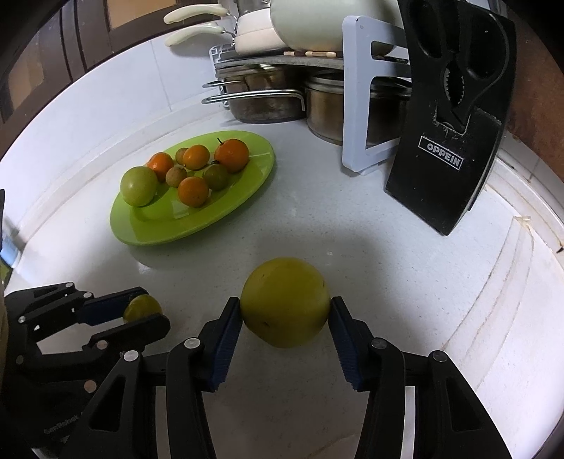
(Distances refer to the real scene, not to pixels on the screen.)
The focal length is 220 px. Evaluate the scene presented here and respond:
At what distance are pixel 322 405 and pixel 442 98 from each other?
0.733ft

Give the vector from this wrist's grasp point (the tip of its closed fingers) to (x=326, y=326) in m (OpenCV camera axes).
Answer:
(0.025, 0.018, 0.002)

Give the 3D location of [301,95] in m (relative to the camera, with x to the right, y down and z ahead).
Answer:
(0.024, -0.215, 0.268)

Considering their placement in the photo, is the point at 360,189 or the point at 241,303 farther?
the point at 360,189

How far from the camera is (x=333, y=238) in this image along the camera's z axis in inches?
6.92

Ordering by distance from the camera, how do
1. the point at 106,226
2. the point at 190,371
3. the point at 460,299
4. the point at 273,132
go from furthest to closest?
the point at 273,132 > the point at 106,226 > the point at 460,299 > the point at 190,371

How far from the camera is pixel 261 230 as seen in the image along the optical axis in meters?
0.189

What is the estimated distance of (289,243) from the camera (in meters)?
0.177

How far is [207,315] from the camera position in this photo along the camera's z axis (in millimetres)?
143

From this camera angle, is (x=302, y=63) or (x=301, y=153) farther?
(x=301, y=153)

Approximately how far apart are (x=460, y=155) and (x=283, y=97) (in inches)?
11.31

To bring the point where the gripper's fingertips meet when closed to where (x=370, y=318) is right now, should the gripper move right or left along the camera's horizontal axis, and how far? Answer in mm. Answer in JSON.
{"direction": "right", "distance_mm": 56}

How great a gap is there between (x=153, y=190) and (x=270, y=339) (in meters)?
0.217

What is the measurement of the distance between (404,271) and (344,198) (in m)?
0.091

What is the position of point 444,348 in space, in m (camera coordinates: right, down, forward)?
(0.110, 0.074, 0.107)

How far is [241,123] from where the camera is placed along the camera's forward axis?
36.8cm

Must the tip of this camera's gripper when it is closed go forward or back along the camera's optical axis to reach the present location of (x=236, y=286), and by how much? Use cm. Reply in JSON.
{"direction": "forward", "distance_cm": 2.8}

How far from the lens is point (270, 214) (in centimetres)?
20.0

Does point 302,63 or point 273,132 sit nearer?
point 302,63

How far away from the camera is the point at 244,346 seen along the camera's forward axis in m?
0.128

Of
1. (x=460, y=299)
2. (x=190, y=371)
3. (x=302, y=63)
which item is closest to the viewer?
(x=190, y=371)

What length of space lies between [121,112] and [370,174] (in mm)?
518

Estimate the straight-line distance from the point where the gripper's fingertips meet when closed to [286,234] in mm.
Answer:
69

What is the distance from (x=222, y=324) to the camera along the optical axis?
0.091m

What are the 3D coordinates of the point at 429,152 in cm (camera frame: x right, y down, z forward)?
(11.9, -7.3, 14.0)

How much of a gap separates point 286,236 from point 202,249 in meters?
0.075

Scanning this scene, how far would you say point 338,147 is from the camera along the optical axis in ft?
0.884
